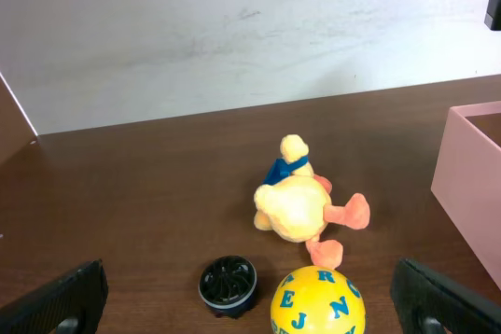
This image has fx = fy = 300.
Input: Using screen coordinates where y increases downward, is the dy needed to move a cursor from the yellow lettered ball to the yellow plush duck negative or positive?
Output: Negative
Input: To get farther from the yellow lettered ball, which way should the gripper slide sideways in the camera's view, left or right?
Output: Left
